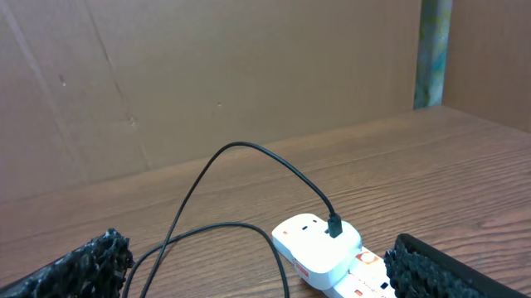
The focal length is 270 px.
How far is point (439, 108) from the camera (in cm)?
67.1
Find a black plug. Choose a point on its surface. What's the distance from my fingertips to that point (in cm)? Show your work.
Where the fingertips would meet: pixel (262, 246), depth ≈ 9.5 cm
Black plug: pixel (334, 220), depth ≈ 26.2 cm
Forward = object depth - fingertip depth = 26.2 - 9.5 = 16.7 cm
Right of the fingertips ≈ 7.0 cm
Down from the fingertips ≈ 3.6 cm
Distance = sqrt(forward^2 + right^2 + down^2) = sqrt(16.7^2 + 7.0^2 + 3.6^2) = 18.5 cm
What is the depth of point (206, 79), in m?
0.579
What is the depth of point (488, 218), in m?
0.329
